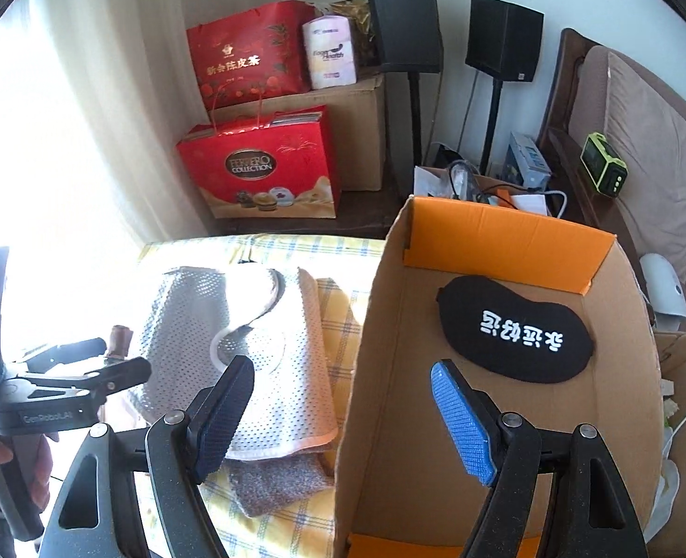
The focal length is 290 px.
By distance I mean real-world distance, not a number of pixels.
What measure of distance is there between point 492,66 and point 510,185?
309mm

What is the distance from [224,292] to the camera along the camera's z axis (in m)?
0.279

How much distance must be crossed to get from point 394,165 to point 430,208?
71.0 cm

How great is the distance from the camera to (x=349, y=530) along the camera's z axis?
0.154 meters

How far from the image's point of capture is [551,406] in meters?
0.201

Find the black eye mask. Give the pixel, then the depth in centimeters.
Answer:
(514, 333), 24.4 centimeters

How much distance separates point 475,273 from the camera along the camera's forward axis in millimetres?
289

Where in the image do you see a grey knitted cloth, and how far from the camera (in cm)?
(279,487), 17.7 cm

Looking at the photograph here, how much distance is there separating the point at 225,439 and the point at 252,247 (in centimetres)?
29.9

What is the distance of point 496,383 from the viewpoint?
0.743 feet

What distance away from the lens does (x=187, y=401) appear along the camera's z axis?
193mm

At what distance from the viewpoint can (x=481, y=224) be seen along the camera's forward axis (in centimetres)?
24.4

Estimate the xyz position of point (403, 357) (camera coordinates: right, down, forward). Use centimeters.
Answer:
(5.6, 7.2, 25.4)

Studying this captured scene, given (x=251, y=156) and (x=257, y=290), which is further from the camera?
(x=251, y=156)

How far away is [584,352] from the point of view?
211 mm

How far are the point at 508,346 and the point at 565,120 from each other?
2.716 feet

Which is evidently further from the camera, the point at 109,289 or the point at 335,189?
the point at 335,189

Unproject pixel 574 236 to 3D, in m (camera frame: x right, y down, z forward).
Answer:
(0.231, -0.043, 0.217)

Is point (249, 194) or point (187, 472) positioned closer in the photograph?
point (187, 472)
